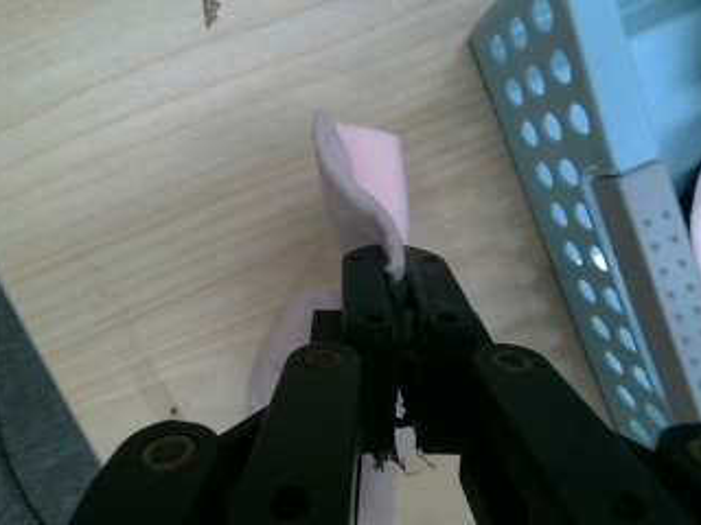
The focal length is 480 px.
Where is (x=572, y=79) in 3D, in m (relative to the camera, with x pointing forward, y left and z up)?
(0.108, -0.051, 0.042)

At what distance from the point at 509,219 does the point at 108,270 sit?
6.10 inches

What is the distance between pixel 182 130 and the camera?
0.171 meters

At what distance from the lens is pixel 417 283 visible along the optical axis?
0.316ft

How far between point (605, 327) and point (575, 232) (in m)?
0.037

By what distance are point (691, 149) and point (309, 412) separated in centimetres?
20.3

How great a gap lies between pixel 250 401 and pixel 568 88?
0.152 metres

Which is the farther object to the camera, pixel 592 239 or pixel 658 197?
pixel 592 239

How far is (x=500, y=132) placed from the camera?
0.185 metres

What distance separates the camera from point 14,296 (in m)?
0.172

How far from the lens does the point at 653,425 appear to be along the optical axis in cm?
16.7

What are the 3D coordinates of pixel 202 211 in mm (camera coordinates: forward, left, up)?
(175, 55, 19)

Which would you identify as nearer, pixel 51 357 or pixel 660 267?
pixel 660 267

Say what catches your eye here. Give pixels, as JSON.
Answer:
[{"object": "pink sock", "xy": [366, 202]}]

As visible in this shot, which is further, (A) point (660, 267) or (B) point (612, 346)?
(B) point (612, 346)

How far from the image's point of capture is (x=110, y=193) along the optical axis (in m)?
0.171

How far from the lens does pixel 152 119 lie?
0.557ft

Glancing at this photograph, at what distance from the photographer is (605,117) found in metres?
0.102
